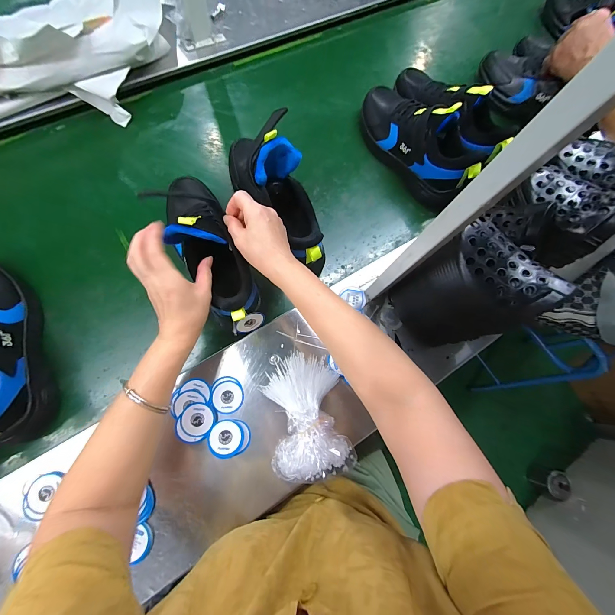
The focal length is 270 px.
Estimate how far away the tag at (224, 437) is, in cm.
39.2
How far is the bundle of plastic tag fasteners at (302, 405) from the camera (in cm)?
40.9
